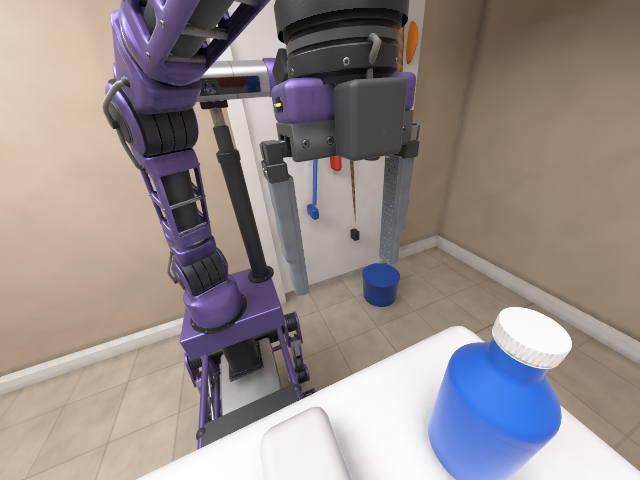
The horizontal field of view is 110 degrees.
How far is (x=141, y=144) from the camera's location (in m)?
0.307

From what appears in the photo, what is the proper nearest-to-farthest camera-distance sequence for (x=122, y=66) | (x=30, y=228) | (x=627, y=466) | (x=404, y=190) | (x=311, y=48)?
(x=311, y=48)
(x=404, y=190)
(x=122, y=66)
(x=627, y=466)
(x=30, y=228)

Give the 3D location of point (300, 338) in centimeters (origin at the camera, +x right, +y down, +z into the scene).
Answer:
(-9.5, 47.8, 109.3)

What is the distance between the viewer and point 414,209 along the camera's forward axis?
213.0 centimetres

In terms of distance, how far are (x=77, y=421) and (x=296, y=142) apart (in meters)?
2.016

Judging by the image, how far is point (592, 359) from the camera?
1287mm

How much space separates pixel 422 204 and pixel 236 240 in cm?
169.1

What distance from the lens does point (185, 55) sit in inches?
8.70

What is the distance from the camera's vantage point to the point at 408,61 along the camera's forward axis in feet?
4.509

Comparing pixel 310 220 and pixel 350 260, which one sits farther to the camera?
pixel 350 260

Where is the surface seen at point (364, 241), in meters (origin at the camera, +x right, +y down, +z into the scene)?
(0.378, 0.013, 1.915)

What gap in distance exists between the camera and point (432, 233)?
2.386 meters

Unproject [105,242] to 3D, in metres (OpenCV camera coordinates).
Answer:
(-1.246, 0.015, 1.309)

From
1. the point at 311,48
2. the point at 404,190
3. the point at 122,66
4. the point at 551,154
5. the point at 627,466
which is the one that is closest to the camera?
the point at 311,48

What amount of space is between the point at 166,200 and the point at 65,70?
122.1 centimetres

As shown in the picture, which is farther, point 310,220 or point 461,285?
point 461,285

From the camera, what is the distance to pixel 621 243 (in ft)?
4.076

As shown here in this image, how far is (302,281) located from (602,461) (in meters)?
0.495

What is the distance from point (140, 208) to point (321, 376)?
56.62 inches

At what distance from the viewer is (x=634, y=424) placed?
3.382 feet

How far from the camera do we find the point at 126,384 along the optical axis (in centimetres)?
138.9

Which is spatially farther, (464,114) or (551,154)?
(464,114)

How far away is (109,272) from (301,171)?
134.0 centimetres
